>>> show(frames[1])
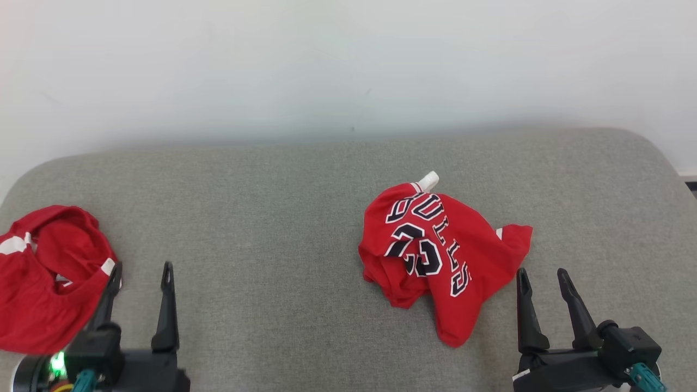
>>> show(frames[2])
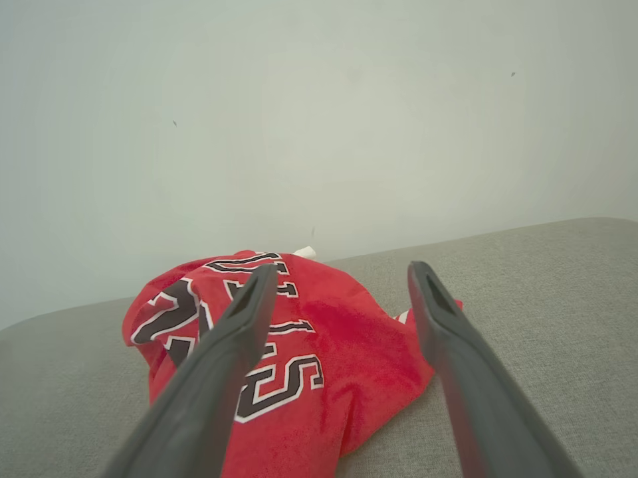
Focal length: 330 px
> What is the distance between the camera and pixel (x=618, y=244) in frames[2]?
Approximately 13 inches
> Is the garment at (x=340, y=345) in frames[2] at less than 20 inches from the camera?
Yes
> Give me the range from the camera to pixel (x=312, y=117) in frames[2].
Approximately 22 inches
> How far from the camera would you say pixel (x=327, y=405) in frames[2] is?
Approximately 7 inches
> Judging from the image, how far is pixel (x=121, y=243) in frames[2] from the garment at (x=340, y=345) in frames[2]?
Approximately 25 inches
